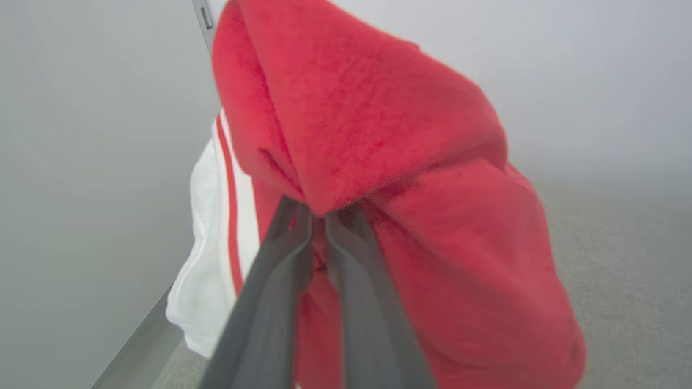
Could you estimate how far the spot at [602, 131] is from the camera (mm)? roughly 485 mm
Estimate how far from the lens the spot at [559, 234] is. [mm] roughly 359 mm
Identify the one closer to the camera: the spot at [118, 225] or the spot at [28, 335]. the spot at [28, 335]
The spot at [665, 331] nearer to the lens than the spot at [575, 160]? yes
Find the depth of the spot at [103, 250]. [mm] roughly 497 mm
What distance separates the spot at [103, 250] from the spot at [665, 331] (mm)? roughly 625 mm
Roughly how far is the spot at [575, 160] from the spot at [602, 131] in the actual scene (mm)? roughly 58 mm
